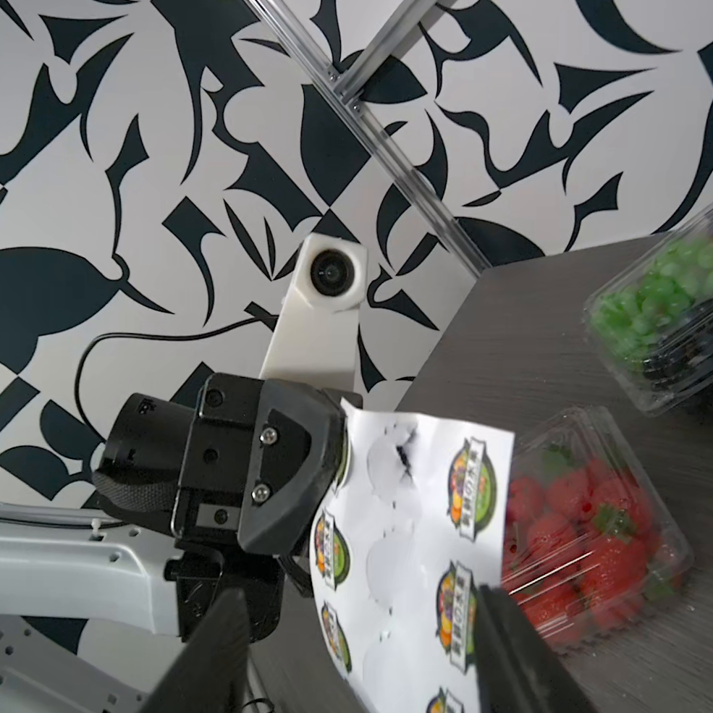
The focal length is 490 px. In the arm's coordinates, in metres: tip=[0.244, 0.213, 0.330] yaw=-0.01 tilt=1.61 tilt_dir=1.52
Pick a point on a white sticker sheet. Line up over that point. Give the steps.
White sticker sheet: at (401, 570)
Spot straight below the gripper: (429, 654)
Error right in the image ~ -0.002 m
Error up in the image ~ 0.017 m
Image right, in the arm's axes = (cos(yaw), sin(yaw)) = (cos(-0.01), sin(-0.01)) = (1.000, -0.010)
Image up, in the arm's axes = (-sin(yaw), cos(yaw)) = (0.010, 1.000)
Move = error right * image right + error up * image up = -0.002 * (1.000, -0.010) + 0.017 * (0.010, 1.000) = (-0.002, 0.017) m
New position = tip + move = (0.244, 0.213) + (-0.002, 0.017) = (0.242, 0.230) m
Distance to move = sqrt((-0.002)**2 + 0.017**2) = 0.017 m
Lined up to begin with (within 0.02 m)? 0.017 < 0.02, so yes
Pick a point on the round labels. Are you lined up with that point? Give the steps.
Round labels: at (467, 480)
Spot straight below the gripper: (429, 654)
Error right in the image ~ 0.026 m
Error up in the image ~ 0.014 m
Image right, in the arm's axes = (cos(yaw), sin(yaw)) = (cos(-0.01), sin(-0.01)) = (1.000, -0.010)
Image up, in the arm's axes = (-sin(yaw), cos(yaw)) = (0.010, 1.000)
Move = error right * image right + error up * image up = 0.026 * (1.000, -0.010) + 0.014 * (0.010, 1.000) = (0.026, 0.014) m
New position = tip + move = (0.244, 0.213) + (0.026, 0.014) = (0.270, 0.227) m
Distance to move = sqrt(0.026**2 + 0.014**2) = 0.030 m
Lined up (within 0.02 m)? 0.030 >= 0.02, so no
